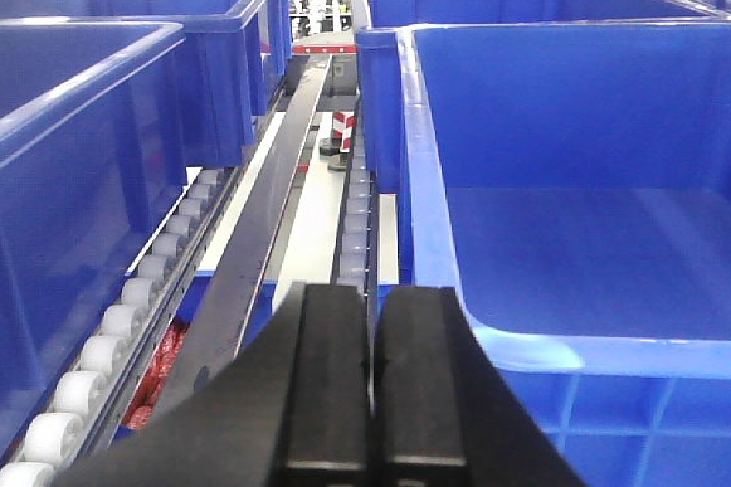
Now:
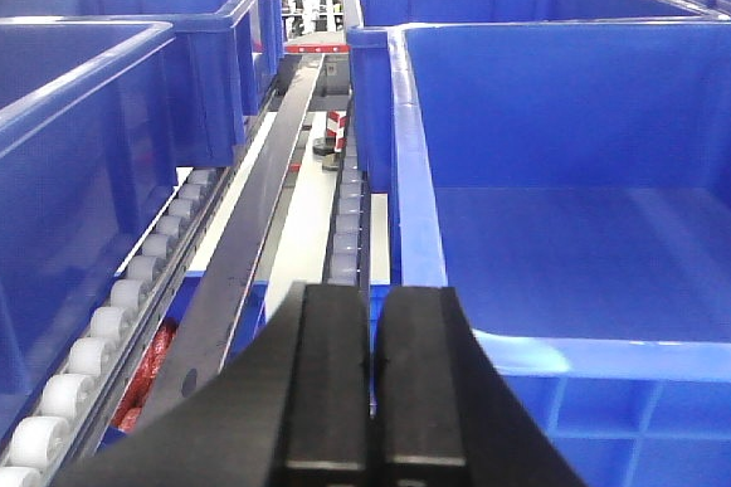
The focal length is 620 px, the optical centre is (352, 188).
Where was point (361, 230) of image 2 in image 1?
[370, 230]
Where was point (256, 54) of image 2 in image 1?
[264, 55]
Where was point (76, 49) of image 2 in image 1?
[87, 50]
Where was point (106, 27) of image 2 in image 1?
[116, 27]
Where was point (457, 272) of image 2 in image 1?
[469, 271]
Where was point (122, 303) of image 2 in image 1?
[133, 302]
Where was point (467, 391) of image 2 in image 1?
on the gripper
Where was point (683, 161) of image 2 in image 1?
[692, 162]
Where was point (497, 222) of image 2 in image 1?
[505, 222]
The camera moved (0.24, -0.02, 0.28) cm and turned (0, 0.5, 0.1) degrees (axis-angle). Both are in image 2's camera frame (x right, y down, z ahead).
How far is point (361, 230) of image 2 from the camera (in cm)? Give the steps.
Match in image 1: (370, 230)
Lens distortion: small
Without the rotation = (370, 230) rotated by (0, -0.5, -0.1) degrees = (365, 230)
Disparity in x = 365 - 361 = 4 px, too small to triangulate
Depth: about 58.0 cm
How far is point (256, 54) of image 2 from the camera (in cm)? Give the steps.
Match in image 1: (264, 55)
Lens distortion: small
Without the rotation = (264, 55) rotated by (0, -0.5, -0.1) degrees = (258, 55)
Disparity in x = 258 - 256 = 2 px, too small to triangulate
Depth: about 84.2 cm
